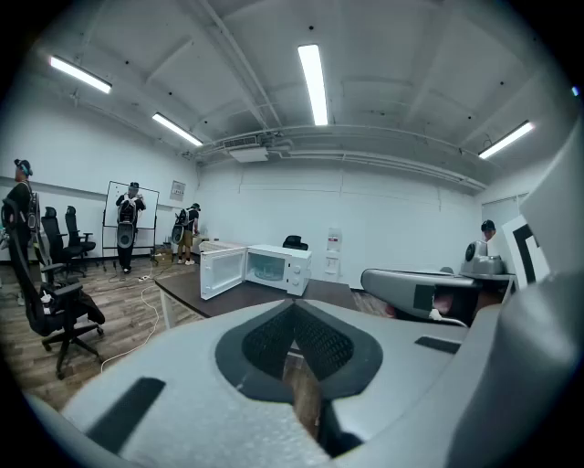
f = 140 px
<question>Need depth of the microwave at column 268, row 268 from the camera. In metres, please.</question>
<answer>Its depth is about 0.988 metres.</answer>
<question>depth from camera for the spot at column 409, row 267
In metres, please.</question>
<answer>About 2.458 metres.</answer>
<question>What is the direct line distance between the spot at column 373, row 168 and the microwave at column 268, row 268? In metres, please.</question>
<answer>Best guess: 3.175 metres.</answer>
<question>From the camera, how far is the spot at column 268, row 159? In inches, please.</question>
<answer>That's 133.1 inches.</answer>
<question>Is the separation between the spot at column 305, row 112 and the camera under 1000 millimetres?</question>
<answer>no</answer>
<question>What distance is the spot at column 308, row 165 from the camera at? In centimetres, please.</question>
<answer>About 310.4 centimetres.</answer>
